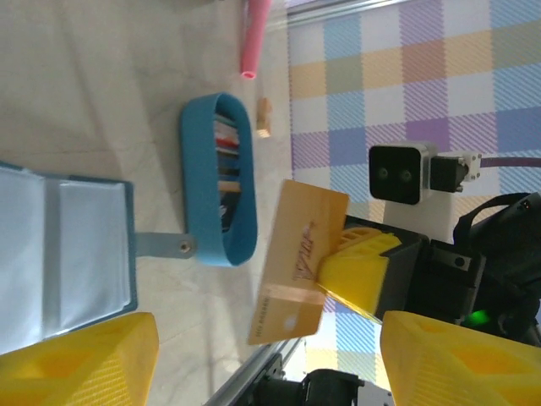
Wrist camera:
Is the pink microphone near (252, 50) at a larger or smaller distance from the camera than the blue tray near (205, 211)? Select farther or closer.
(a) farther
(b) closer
(a)

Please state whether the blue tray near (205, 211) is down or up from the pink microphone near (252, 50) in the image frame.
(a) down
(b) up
(a)

